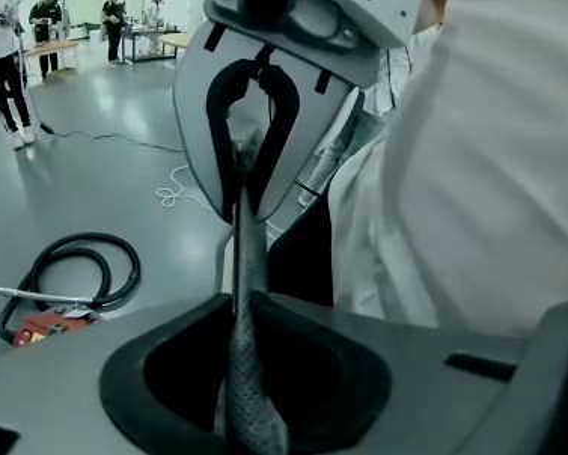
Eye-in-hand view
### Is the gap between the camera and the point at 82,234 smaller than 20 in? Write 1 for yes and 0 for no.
0

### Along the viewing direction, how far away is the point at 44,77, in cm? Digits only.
171.9

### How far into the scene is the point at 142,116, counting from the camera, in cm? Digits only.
173.3

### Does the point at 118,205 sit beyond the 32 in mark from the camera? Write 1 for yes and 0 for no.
1

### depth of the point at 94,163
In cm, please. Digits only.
122.0

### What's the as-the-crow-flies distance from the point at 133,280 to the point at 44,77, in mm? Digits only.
3816

